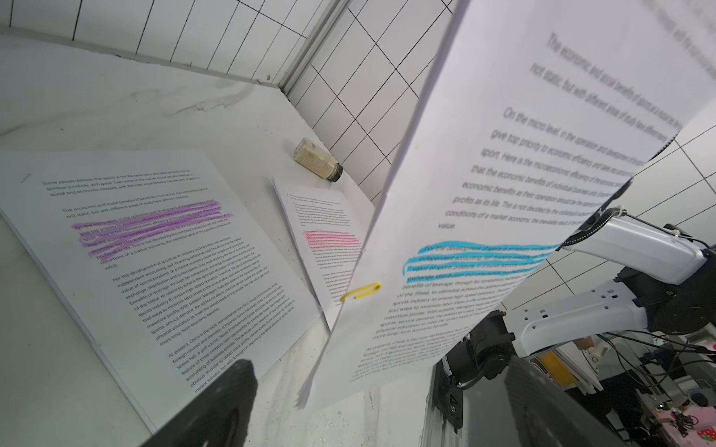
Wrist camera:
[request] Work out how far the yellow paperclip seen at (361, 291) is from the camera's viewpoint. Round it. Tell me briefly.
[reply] 0.13 m from the camera.
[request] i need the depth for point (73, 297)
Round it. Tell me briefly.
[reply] Somewhere near 0.23 m.
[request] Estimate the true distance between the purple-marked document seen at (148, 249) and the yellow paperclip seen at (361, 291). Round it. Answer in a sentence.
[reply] It comes to 0.27 m.
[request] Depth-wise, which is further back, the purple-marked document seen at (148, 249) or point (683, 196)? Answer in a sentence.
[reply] Point (683, 196) is further away.
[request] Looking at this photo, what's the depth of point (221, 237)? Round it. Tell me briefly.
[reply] Maybe 0.36 m.
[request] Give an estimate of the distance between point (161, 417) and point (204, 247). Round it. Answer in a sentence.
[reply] It's about 0.16 m.
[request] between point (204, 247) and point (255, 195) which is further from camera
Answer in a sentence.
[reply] That's point (255, 195).
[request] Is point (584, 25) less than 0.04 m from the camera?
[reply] No
